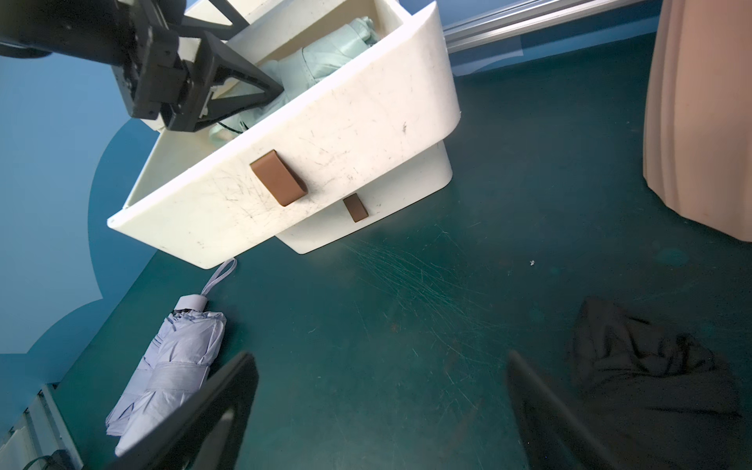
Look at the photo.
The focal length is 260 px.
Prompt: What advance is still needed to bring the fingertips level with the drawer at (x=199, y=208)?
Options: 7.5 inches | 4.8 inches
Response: 4.8 inches

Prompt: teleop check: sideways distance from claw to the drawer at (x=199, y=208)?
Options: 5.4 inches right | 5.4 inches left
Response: 5.4 inches left

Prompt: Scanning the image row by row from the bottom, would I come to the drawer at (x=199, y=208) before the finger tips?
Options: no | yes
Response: no

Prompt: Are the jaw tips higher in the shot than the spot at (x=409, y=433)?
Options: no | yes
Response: yes

